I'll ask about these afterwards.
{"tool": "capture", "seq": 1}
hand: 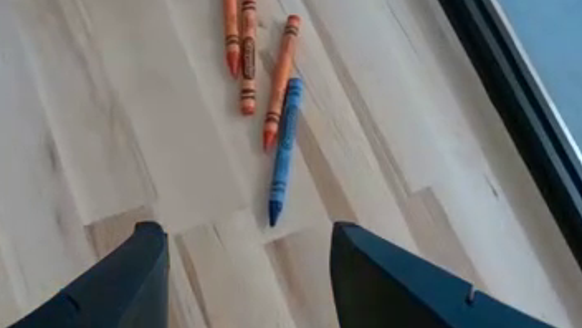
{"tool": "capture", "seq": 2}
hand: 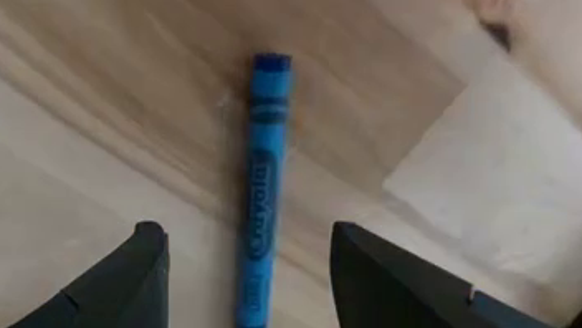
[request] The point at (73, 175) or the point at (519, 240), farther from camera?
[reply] The point at (519, 240).
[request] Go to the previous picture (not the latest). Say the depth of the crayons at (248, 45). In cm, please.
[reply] About 32.9 centimetres.
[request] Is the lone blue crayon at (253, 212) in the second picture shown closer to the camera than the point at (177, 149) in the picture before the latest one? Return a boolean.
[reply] True
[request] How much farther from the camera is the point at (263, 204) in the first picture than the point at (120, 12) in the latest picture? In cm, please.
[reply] 20.3 centimetres.
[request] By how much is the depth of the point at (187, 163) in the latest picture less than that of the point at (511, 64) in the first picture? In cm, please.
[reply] 24.6 centimetres.
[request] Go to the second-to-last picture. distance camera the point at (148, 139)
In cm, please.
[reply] About 30.2 centimetres.
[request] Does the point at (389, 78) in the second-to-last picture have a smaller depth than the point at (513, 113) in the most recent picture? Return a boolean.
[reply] False
